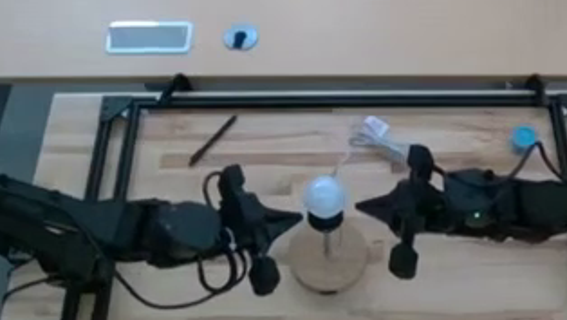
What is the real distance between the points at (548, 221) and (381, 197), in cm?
23.0
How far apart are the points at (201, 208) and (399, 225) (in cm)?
28.0
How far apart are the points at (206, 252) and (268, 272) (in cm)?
8.7
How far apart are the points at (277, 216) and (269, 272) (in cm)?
9.7
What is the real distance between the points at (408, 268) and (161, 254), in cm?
33.1
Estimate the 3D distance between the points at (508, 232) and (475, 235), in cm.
5.5
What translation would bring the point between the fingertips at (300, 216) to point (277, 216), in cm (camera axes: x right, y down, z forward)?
-3.3, -0.2, -2.7
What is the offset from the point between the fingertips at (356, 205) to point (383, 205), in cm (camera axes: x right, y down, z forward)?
3.9, -0.1, -1.7
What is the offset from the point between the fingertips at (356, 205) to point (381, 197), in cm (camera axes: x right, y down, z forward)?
3.6, -1.1, -2.4
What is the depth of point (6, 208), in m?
0.689
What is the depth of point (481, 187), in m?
0.704
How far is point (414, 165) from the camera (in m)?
0.818
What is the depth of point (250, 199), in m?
0.756
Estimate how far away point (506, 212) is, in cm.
73.5
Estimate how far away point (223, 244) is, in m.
0.779
